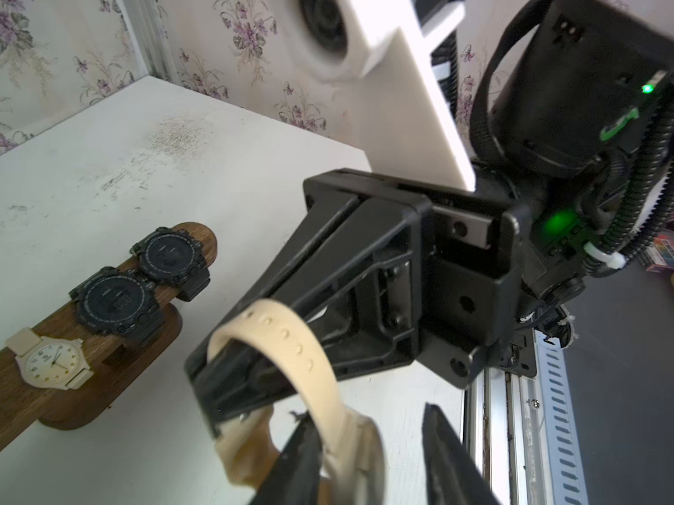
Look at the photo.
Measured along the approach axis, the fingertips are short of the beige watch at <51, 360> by 3.9 inches.
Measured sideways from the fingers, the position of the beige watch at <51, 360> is 9.4 inches to the left.
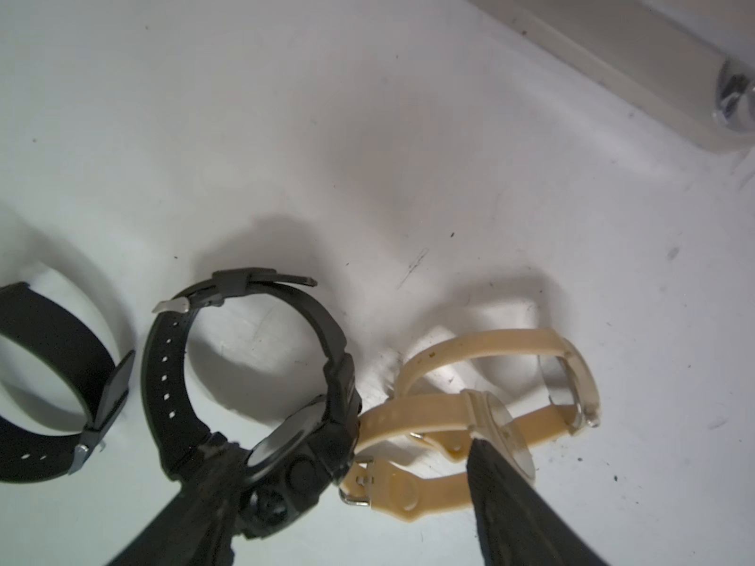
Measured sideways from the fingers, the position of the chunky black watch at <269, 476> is 1.0 inches to the left.
